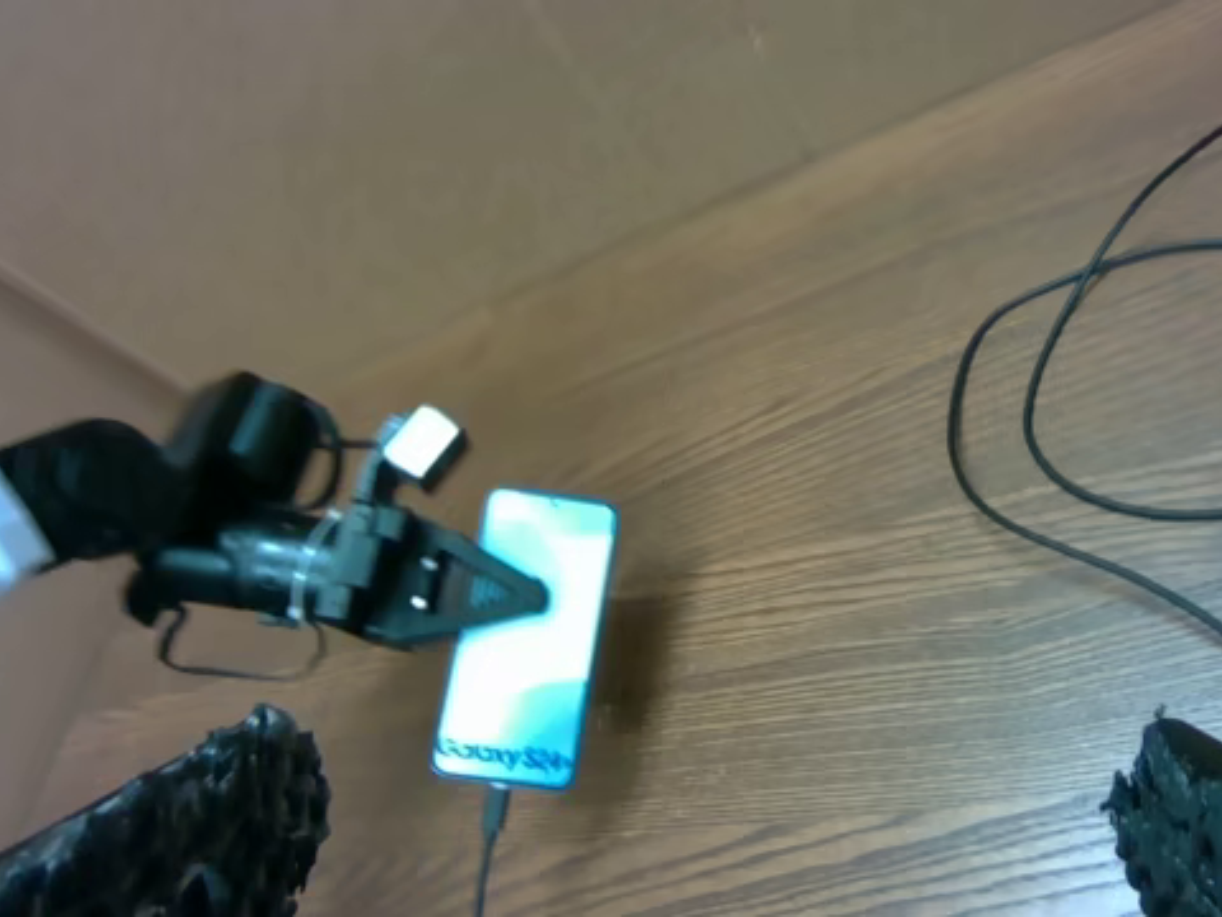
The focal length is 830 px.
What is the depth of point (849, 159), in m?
0.697
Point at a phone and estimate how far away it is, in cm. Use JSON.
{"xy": [520, 673], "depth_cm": 45.0}
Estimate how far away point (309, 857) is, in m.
0.091
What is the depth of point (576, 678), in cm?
45.2
